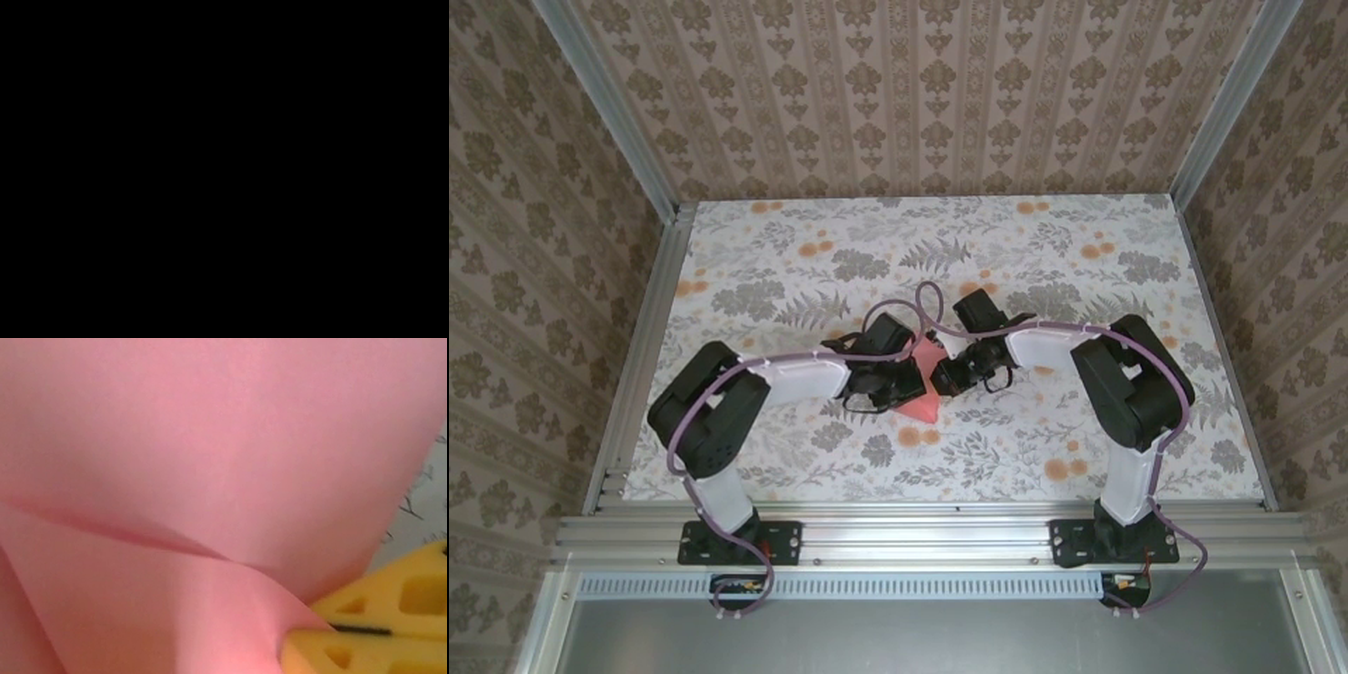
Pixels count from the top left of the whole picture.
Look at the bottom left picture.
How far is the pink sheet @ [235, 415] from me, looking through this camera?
8.8 cm
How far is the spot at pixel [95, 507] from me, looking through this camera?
7.6 cm
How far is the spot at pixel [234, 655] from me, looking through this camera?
10.1 cm
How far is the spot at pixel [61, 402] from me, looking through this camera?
6.9 cm
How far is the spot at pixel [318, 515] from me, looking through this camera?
10.7 cm
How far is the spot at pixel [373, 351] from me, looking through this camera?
10.4 cm
